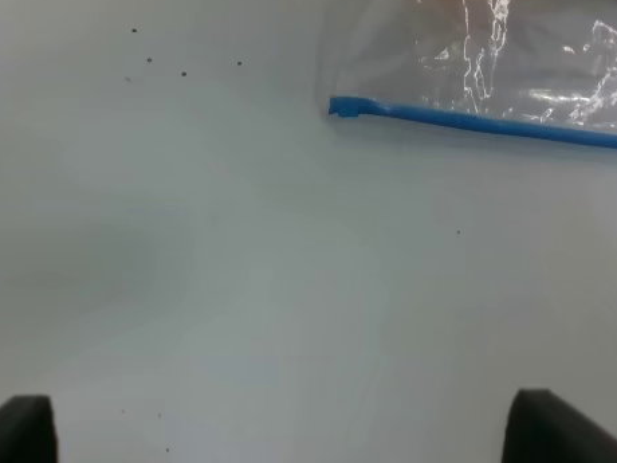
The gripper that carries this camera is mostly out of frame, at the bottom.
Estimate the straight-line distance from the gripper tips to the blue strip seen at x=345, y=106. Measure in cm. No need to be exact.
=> Approx. 35cm
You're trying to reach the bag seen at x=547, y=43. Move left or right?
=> Right
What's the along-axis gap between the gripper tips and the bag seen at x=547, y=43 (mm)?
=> Approx. 381mm
